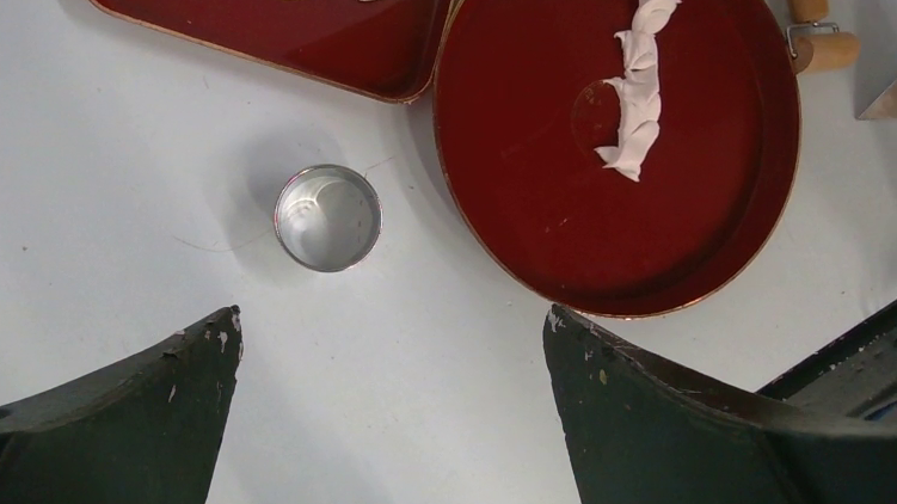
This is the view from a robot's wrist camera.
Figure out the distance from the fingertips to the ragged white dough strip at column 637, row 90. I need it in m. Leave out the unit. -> 0.346
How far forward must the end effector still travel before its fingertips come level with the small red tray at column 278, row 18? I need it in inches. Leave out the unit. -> 11.0
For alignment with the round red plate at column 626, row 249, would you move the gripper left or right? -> right
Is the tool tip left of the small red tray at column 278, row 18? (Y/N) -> N
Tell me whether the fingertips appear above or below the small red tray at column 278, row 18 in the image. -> below
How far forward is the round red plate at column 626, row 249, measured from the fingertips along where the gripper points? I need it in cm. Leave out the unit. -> 18.2
